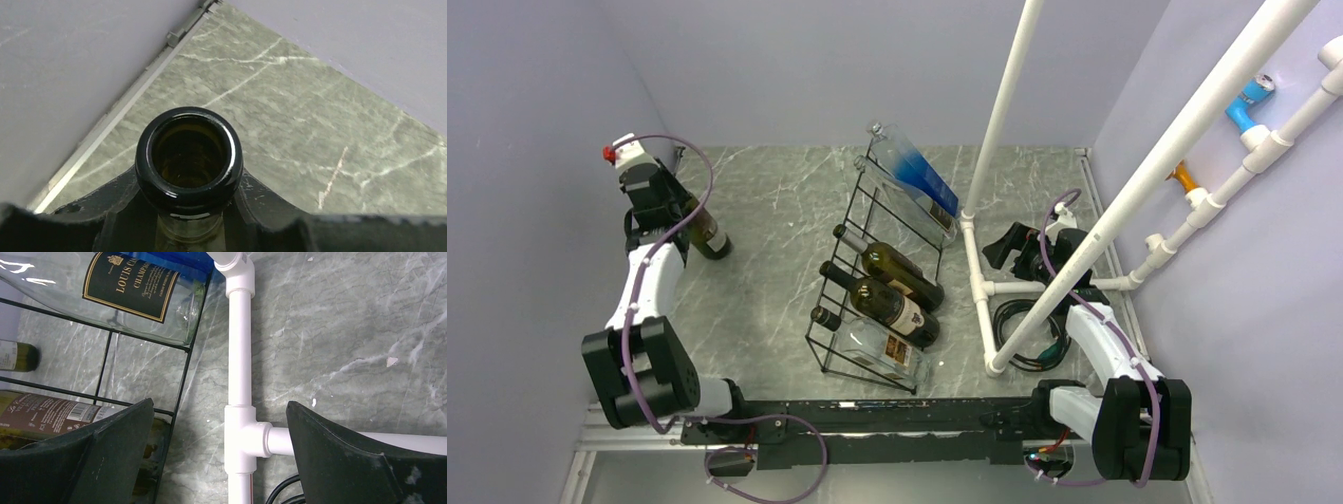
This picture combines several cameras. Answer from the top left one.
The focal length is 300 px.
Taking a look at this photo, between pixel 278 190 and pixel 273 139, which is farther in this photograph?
pixel 273 139

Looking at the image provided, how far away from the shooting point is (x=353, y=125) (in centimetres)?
45.5

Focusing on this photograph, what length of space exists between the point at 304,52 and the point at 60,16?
14.76 inches

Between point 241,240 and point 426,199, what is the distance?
461mm

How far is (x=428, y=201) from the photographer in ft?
1.42

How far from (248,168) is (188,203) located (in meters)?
0.30

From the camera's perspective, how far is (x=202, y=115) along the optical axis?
10.1 cm

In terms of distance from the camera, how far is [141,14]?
1.097ft

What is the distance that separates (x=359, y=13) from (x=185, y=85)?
10.18 inches

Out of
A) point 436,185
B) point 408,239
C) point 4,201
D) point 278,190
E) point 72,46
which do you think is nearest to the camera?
point 408,239

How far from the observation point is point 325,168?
0.41 metres

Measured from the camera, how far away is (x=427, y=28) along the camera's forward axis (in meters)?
0.38

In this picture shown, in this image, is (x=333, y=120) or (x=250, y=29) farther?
(x=250, y=29)

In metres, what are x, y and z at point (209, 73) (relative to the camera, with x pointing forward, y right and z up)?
(0.431, -0.021, 0.078)

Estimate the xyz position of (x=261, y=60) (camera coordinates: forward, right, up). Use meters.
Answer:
(0.461, 0.058, 0.102)

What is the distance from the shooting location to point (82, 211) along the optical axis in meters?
0.07

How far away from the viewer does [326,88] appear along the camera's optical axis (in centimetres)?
46.9

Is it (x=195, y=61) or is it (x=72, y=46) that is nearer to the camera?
(x=72, y=46)

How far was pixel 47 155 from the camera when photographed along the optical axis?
0.31m

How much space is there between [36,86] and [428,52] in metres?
0.47

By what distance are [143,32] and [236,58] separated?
148 millimetres

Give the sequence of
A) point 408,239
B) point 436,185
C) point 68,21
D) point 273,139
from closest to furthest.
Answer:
point 408,239, point 68,21, point 273,139, point 436,185

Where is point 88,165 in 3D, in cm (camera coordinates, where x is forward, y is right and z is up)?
(34.3, -16.0, -4.8)
